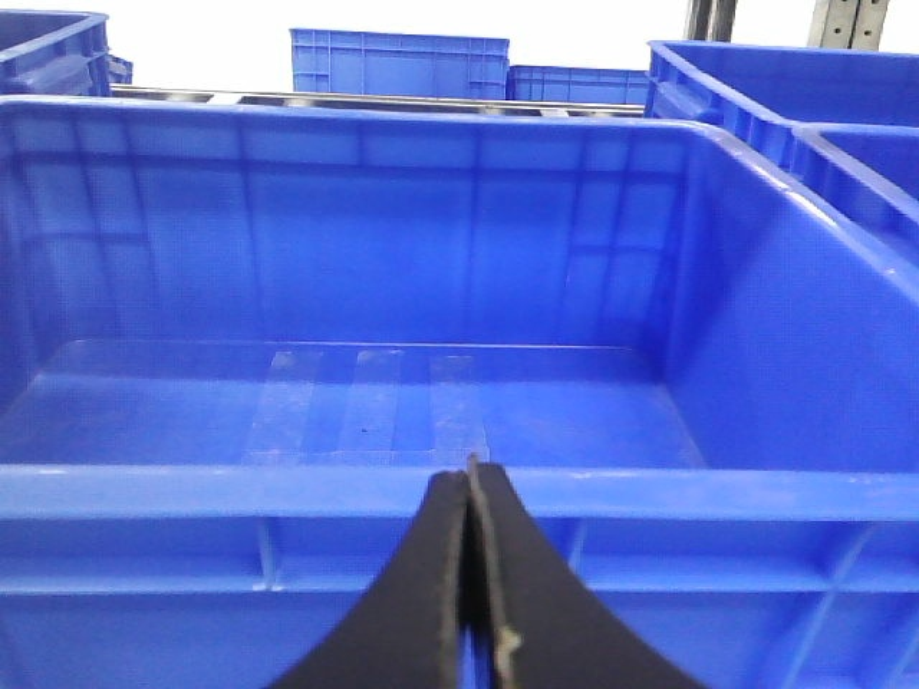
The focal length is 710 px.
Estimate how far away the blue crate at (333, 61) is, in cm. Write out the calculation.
Real span ≈ 42.7 cm
Edge pixels: (293, 59), (507, 70)
Span in the image = sqrt((507 - 293)^2 + (70 - 59)^2) = 214 px
Depth = focal length * real span / span in the image = 710 * 42.7 / 214 = 141.7 cm
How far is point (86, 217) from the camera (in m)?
0.435
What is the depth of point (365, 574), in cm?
16.1
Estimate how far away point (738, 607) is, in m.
0.180
